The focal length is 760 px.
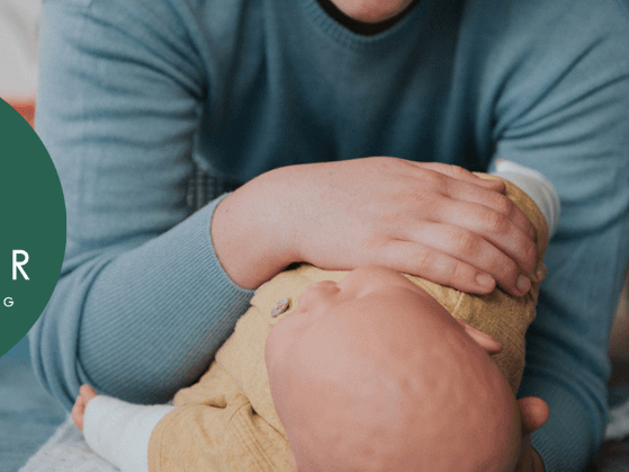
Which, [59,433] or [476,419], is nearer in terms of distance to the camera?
[476,419]

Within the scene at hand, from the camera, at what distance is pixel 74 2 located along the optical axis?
698 mm

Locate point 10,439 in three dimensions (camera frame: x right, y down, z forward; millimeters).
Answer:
(-300, 202, 791)

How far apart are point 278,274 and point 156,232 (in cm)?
18

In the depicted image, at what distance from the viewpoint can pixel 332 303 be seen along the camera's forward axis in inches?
19.0

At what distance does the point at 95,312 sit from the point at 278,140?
11.9 inches

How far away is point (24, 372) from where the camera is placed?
3.40 feet

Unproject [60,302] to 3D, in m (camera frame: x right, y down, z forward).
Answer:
(-0.23, 0.06, 0.73)

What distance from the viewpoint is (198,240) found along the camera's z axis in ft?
2.08

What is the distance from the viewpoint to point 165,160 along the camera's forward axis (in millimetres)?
723

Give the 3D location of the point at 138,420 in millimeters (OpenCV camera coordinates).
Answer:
(-146, 155, 659)

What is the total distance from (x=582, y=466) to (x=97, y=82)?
0.56 meters

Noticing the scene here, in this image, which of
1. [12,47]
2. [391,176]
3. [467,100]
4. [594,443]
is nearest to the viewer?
[391,176]

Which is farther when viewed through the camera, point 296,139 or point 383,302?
point 296,139

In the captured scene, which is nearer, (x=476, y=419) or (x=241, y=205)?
(x=476, y=419)

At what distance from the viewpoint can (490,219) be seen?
1.78ft

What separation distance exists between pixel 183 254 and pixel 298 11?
281mm

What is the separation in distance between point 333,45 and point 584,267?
343 mm

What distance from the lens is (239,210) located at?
0.62 m

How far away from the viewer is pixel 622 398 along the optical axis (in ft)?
3.79

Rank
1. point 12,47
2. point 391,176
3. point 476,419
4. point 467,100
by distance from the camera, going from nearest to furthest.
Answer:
point 476,419 → point 391,176 → point 467,100 → point 12,47

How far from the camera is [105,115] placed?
0.71 m

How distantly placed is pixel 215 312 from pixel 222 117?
0.30 metres
